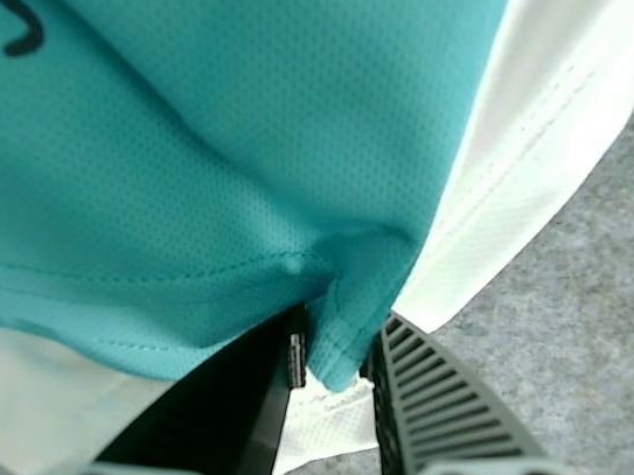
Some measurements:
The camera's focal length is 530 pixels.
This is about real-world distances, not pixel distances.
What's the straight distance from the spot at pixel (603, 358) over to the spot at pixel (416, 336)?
Roughly 6.0cm in a straight line.
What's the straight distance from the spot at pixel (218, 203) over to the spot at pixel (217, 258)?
Roughly 1.3cm in a straight line.
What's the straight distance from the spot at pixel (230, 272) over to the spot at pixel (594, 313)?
Roughly 8.9cm in a straight line.
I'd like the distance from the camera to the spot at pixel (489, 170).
The camera is 11.9cm from the spot at pixel (489, 170).
